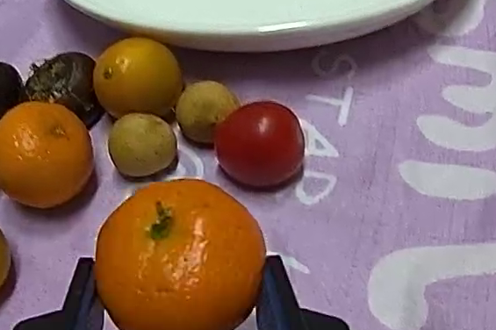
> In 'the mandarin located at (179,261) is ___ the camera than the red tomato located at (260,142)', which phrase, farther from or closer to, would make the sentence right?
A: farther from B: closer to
B
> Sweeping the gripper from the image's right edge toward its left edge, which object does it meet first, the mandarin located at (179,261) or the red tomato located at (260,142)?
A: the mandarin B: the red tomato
B
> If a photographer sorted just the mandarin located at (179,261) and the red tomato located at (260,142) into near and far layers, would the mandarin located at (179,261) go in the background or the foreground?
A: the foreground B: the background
A
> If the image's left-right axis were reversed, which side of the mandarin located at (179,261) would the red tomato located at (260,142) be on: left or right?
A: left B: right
A
